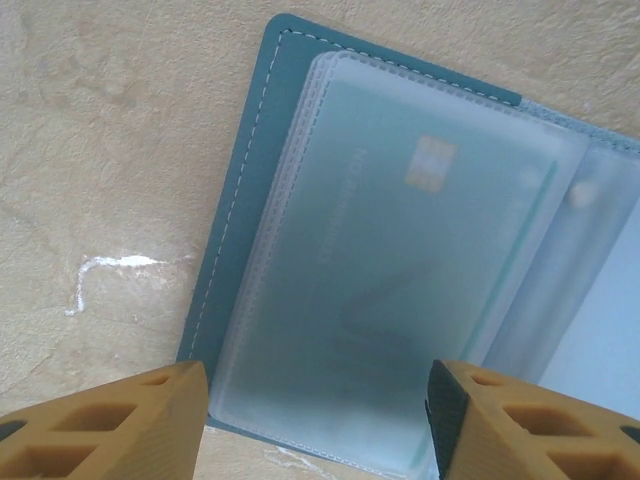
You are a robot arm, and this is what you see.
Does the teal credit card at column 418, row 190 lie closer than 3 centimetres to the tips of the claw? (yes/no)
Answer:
no
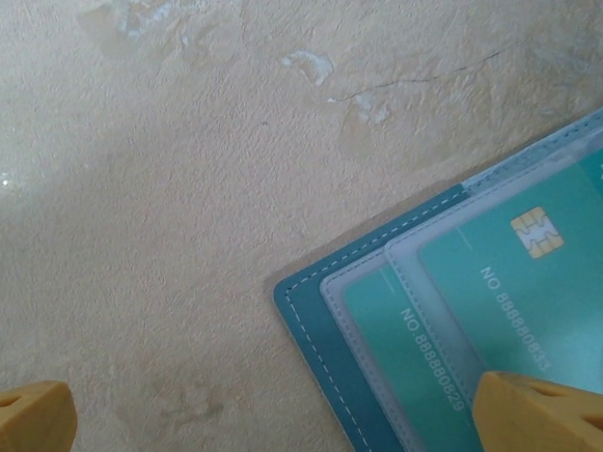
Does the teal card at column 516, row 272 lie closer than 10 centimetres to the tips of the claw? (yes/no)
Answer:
yes
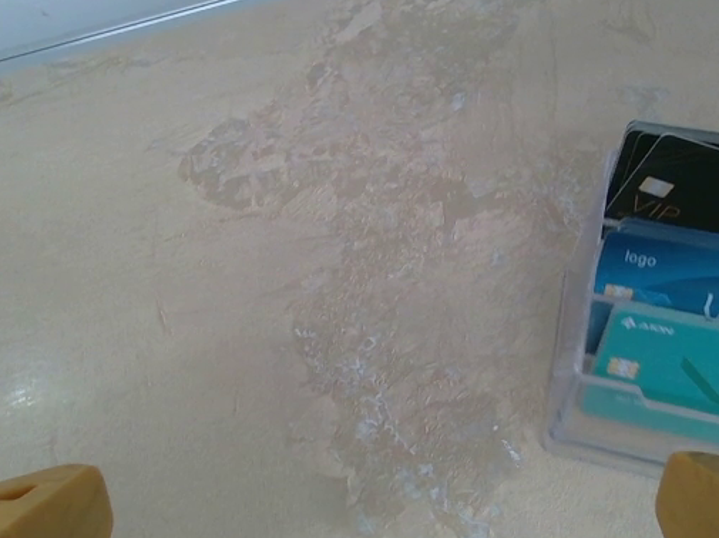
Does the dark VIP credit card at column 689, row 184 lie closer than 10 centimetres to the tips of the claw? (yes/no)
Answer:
no
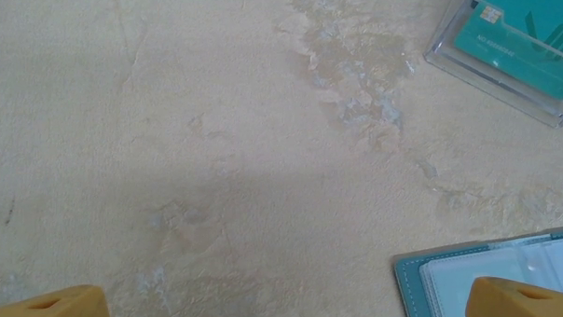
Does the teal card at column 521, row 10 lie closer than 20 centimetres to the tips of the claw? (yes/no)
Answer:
no
